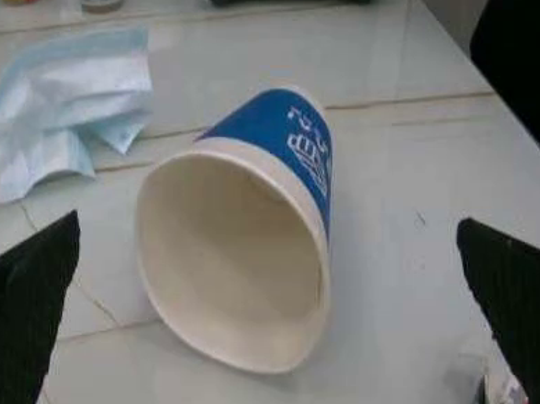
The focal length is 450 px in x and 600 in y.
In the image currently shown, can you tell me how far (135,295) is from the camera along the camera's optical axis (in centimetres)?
24.3

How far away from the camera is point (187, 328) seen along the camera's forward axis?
22.4cm

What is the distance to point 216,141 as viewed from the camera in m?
0.196

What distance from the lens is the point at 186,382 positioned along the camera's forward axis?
0.210 metres

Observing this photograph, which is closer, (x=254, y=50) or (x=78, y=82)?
(x=78, y=82)

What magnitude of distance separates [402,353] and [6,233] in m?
0.241

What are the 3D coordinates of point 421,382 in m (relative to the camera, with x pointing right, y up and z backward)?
(0.071, -0.064, -0.219)

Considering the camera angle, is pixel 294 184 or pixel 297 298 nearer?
pixel 294 184

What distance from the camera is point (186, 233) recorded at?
0.727 feet

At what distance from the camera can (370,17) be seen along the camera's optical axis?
21.45 inches

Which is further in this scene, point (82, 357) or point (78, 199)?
point (78, 199)

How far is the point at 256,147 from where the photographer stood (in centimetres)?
19.8

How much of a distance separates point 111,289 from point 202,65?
244 mm

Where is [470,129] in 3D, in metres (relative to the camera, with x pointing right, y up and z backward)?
(0.159, 0.043, -0.380)

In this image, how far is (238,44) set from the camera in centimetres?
48.3

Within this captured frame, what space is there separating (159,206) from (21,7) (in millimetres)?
471

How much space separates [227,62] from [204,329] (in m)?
0.270
